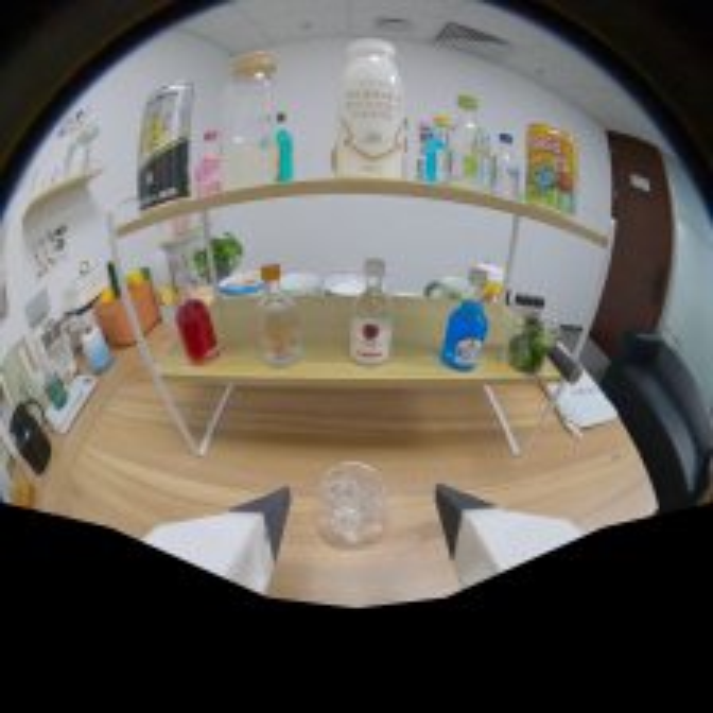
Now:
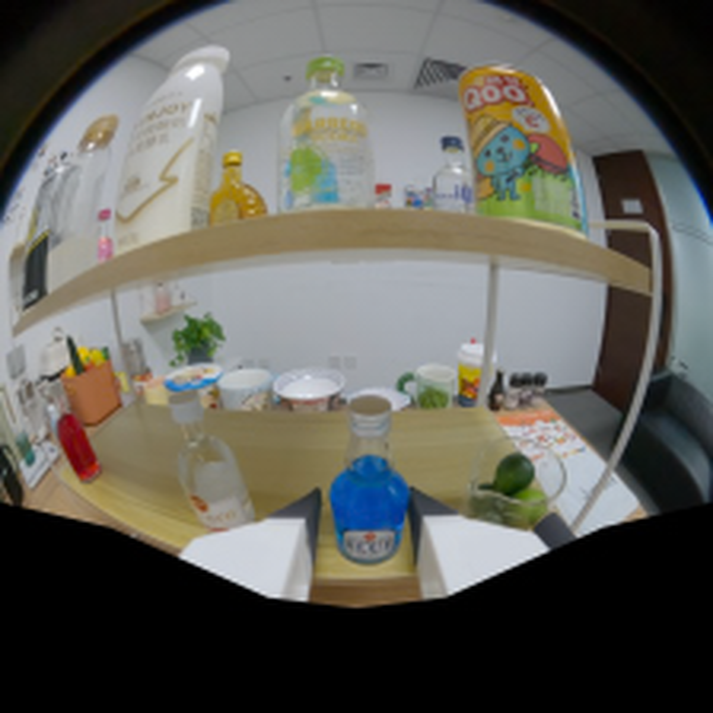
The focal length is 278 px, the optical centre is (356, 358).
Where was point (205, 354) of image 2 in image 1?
[226, 270]
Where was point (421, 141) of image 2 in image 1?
[439, 89]
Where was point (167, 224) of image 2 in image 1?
[396, 167]
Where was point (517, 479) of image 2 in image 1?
[535, 326]
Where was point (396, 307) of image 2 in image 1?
[406, 228]
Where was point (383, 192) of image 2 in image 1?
hidden
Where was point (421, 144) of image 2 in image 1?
[438, 87]
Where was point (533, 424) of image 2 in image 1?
hidden
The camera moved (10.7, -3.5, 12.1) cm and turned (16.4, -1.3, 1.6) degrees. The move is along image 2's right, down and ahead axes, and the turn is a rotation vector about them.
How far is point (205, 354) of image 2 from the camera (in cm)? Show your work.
Same point in image 1: (226, 270)
Lens distortion: too large to triangulate
Depth: about 128.0 cm
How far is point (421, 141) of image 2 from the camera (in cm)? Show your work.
Same point in image 1: (439, 89)
Lens distortion: too large to triangulate
Depth: about 151.0 cm
